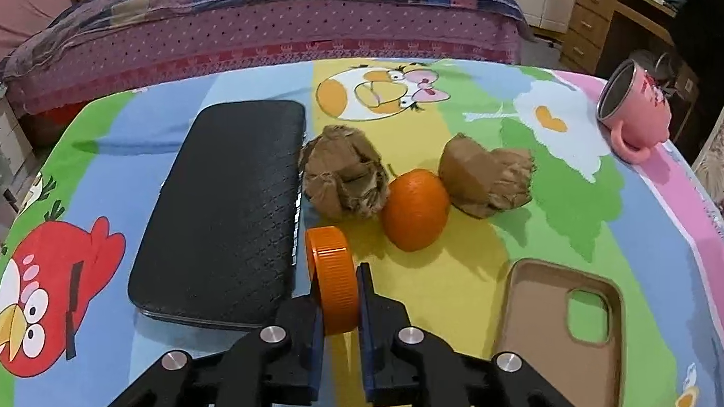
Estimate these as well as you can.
Would a gripper entering from the left border of the photo reach the black case @ <228, 209> sooner than one entering from the right border? yes
The left gripper takes the black case @ <228, 209> and the right gripper takes the orange bottle cap @ <332, 286>, both held across their width. Which gripper is closed further, right arm or left arm? right arm
Which would more easily pass through a narrow gap, the orange bottle cap @ <332, 286> or the black case @ <228, 209>? the orange bottle cap
